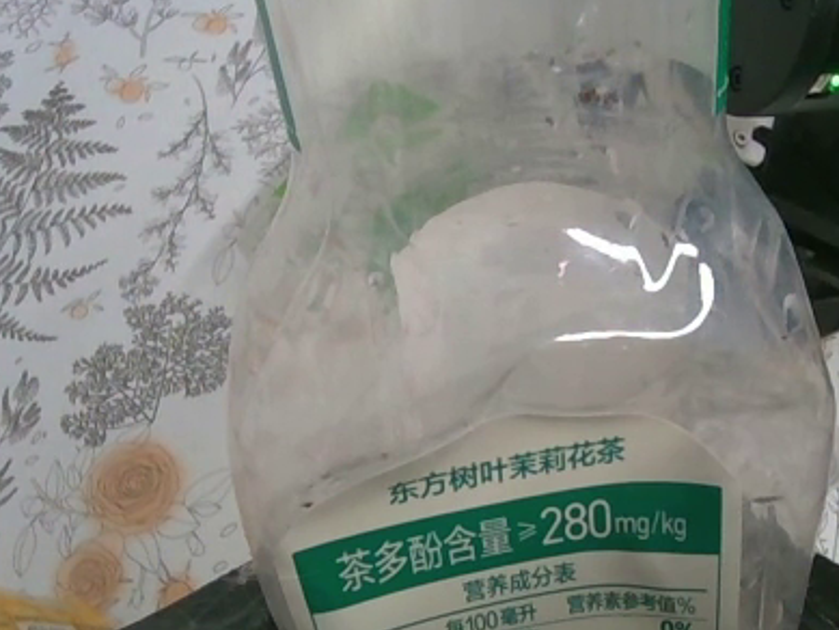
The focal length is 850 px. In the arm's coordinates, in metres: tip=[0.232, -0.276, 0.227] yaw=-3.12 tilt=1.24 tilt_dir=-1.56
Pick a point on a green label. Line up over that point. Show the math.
Green label: at (628, 516)
Where the gripper would land: (553, 500)
Error right in the picture: about 0.006 m
Error up in the picture: about -0.019 m
Picture right, in the arm's axes = (cos(yaw), sin(yaw)) = (cos(-3.12), sin(-3.12)) = (-1.000, -0.022)
Picture up, in the arm's axes = (-sin(yaw), cos(yaw)) = (0.022, -1.000)
Move = error right * picture right + error up * picture up = 0.006 * (-1.000, -0.022) + (-0.019) * (0.022, -1.000) = (-0.006, 0.019) m
New position = tip + move = (0.232, -0.276) + (-0.006, 0.019) = (0.226, -0.257) m
Distance to move = sqrt((-0.006)^2 + 0.019^2) = 0.01992 m
Lined up to begin with (within 0.02 m)? 0.01992 < 0.02, so yes
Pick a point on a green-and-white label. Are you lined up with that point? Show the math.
Green-and-white label: at (518, 598)
Where the gripper would land: (553, 500)
Error right in the picture: about -0.005 m
Error up in the picture: about -0.026 m
Picture right, in the arm's axes = (cos(yaw), sin(yaw)) = (cos(-3.12), sin(-3.12)) = (-1.000, -0.022)
Picture up, in the arm's axes = (-sin(yaw), cos(yaw)) = (0.022, -1.000)
Move = error right * picture right + error up * picture up = -0.005 * (-1.000, -0.022) + (-0.026) * (0.022, -1.000) = (0.004, 0.026) m
New position = tip + move = (0.232, -0.276) + (0.004, 0.026) = (0.236, -0.250) m
Distance to move = sqrt(0.004^2 + 0.026^2) = 0.026 m
Lined up (within 0.02 m)? 0.026 >= 0.02, so no
